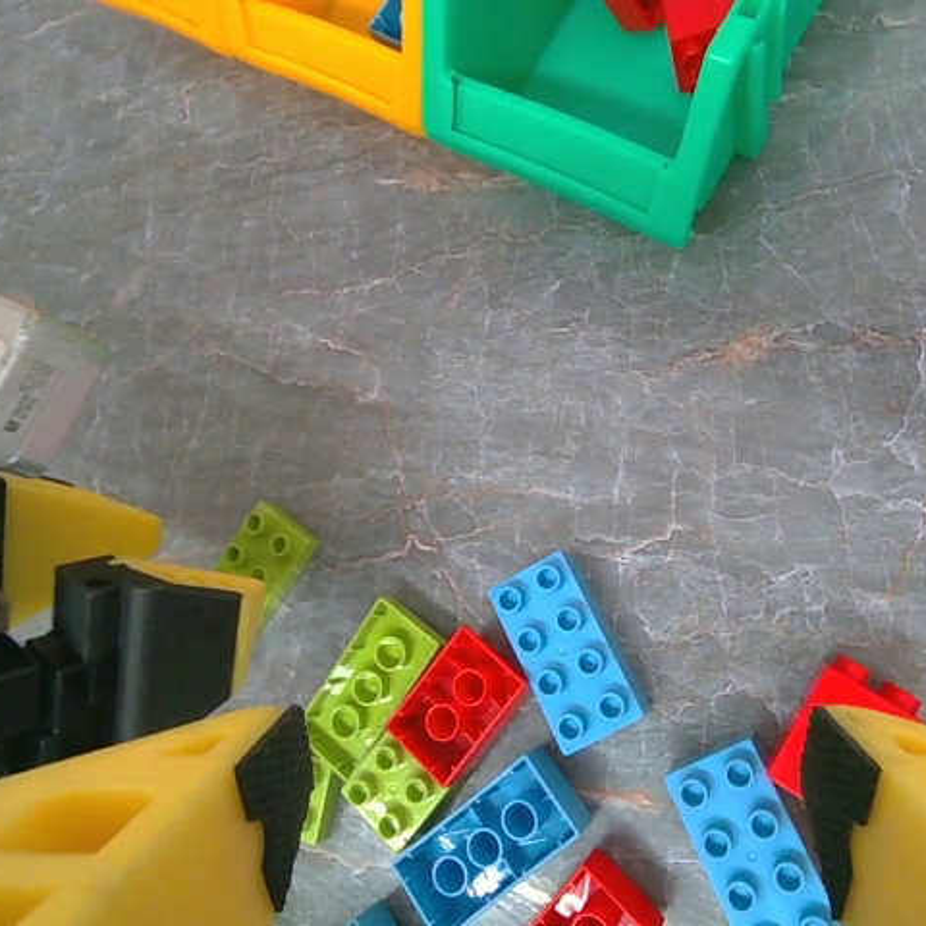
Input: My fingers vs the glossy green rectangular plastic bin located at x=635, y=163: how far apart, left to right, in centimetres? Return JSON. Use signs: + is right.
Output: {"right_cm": 2.9}
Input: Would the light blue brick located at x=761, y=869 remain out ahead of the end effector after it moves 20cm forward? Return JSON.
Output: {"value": false}
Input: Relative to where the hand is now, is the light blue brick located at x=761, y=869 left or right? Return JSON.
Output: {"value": "right"}
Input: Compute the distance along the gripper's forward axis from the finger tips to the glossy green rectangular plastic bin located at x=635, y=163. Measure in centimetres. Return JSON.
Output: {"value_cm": 21.0}
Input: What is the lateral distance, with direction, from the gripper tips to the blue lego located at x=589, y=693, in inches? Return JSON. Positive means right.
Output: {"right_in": 0.5}
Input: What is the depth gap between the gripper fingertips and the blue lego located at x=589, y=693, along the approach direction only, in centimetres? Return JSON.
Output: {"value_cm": 12.8}
